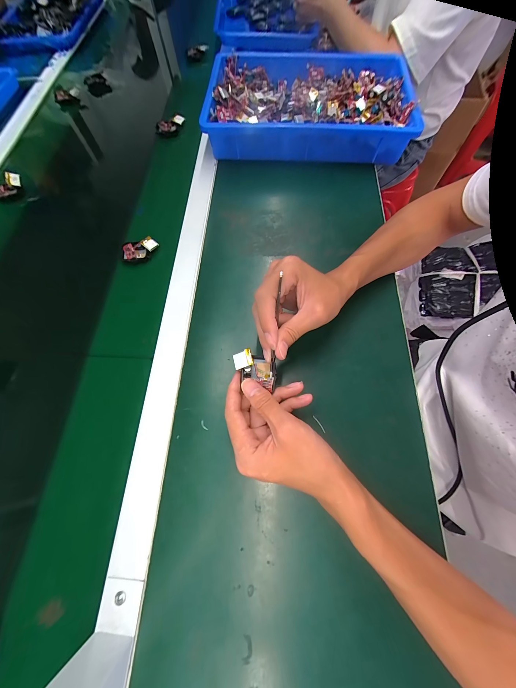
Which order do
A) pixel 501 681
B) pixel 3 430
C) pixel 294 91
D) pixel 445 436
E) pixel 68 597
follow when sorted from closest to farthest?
1. pixel 501 681
2. pixel 68 597
3. pixel 445 436
4. pixel 294 91
5. pixel 3 430

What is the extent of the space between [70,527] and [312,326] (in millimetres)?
357

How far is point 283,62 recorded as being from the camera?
0.496 metres

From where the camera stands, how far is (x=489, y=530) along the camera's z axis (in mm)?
312

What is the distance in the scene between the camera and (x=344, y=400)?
0.991 ft

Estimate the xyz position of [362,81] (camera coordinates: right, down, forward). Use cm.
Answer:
(19.4, -48.9, 45.0)

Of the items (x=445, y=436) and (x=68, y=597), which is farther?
(x=445, y=436)

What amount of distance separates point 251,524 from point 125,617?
140 millimetres

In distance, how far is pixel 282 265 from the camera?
23.7 cm

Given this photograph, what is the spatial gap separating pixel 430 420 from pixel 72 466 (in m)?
0.524

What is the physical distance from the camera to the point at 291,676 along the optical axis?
21.6 centimetres

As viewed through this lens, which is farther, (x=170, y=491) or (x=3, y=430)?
(x=3, y=430)

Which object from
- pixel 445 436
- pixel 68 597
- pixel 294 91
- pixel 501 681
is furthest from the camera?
pixel 294 91

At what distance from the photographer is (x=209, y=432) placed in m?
0.290

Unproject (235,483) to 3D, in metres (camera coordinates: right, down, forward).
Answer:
(-0.026, 0.156, 0.271)

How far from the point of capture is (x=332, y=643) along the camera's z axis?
0.732 feet

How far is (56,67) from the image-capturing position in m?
0.620

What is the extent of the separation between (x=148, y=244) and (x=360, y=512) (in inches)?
17.14

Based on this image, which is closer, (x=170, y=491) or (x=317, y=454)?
(x=317, y=454)

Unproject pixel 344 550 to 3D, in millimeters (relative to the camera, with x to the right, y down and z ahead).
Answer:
(87, 209, 245)

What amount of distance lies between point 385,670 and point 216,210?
1.938 ft

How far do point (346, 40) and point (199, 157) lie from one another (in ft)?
1.801

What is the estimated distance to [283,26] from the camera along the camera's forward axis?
0.604 metres
